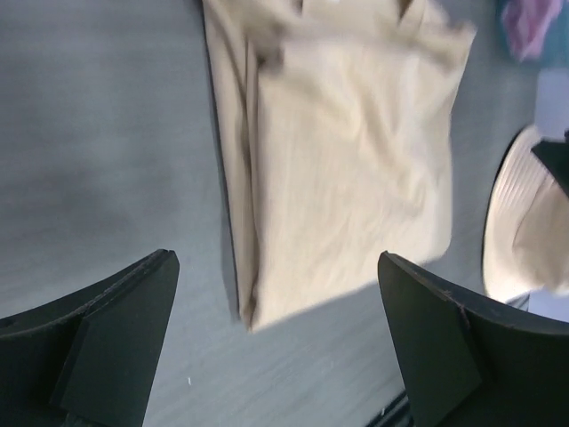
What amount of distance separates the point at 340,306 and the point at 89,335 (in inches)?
10.30

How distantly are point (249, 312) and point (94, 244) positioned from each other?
0.110 m

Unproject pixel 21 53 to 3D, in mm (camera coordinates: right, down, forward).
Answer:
(-116, -71, 152)

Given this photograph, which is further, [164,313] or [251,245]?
[251,245]

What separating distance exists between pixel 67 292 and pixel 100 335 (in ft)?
0.378

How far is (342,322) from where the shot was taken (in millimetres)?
323

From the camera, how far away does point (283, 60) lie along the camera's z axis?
20.6 cm

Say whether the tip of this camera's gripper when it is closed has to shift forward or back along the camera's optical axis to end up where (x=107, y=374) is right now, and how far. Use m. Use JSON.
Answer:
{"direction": "back", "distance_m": 0.061}

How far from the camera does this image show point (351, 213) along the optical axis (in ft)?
0.827

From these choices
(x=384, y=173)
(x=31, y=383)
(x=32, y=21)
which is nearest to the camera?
(x=31, y=383)

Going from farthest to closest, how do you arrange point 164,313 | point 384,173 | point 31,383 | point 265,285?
point 384,173 > point 265,285 > point 164,313 > point 31,383

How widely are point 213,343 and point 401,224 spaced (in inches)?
6.67

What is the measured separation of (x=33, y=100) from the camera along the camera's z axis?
0.514ft

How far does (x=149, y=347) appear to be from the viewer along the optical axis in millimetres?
117

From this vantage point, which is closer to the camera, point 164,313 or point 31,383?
point 31,383

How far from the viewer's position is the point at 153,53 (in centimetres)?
18.4

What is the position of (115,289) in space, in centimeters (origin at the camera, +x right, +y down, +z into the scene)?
(-4.7, 2.1, 9.6)

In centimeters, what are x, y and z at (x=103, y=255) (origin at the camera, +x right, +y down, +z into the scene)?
(-9.8, 2.2, 18.6)

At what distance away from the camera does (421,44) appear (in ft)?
0.980

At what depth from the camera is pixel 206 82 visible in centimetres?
20.5

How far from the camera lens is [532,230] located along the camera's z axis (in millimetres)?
486

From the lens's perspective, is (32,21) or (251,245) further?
(251,245)

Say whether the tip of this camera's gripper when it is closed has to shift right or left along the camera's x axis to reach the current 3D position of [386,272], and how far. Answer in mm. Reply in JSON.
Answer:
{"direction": "right", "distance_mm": 43}

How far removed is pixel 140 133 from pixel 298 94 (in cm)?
9.7

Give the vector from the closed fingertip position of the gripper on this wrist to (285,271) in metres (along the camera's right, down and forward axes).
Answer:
(0.004, 0.019, 0.080)

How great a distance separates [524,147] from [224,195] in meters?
0.474

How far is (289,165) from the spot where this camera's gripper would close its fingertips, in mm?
85
